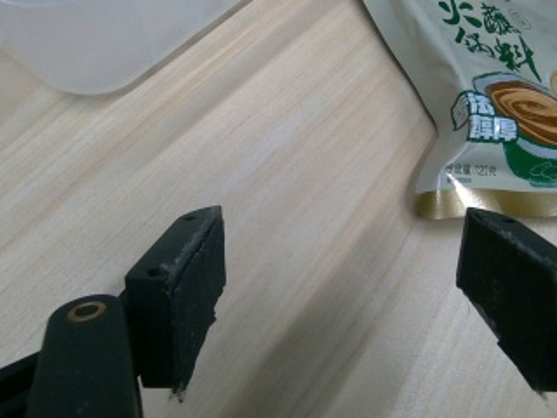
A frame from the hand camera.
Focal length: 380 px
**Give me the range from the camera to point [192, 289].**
0.076 metres

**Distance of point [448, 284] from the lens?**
0.136 metres

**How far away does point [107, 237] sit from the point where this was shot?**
0.135 metres

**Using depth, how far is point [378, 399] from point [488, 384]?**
0.040 metres

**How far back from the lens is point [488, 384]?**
0.123 metres

